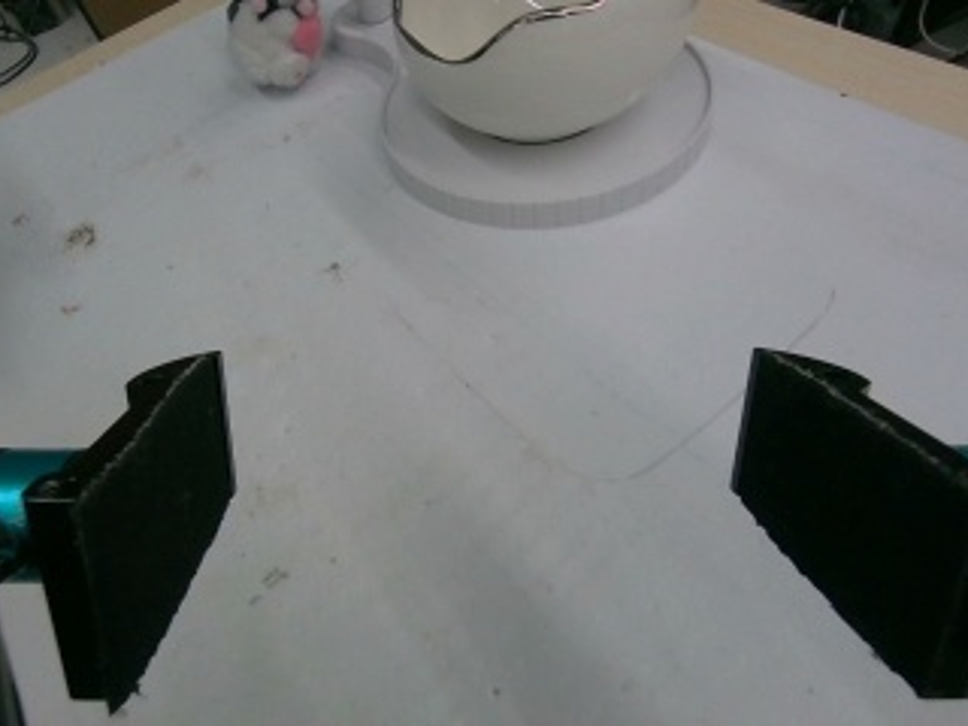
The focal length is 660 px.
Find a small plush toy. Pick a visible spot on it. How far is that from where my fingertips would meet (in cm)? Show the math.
Where the fingertips would meet: pixel (465, 413), depth: about 11.2 cm
Small plush toy: pixel (279, 34), depth: about 37.0 cm
Forward = object depth - fingertip depth = 37.0 - 11.2 = 25.8 cm
Right of the fingertips: about -8.4 cm
Down from the fingertips: about -19.5 cm
Straight-line distance = sqrt(forward^2 + right^2 + down^2) = sqrt(25.8^2 + (-8.4)^2 + (-19.5)^2) = 33.4 cm
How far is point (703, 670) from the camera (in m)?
0.189
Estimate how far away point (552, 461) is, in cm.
23.4
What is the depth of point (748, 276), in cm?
26.6
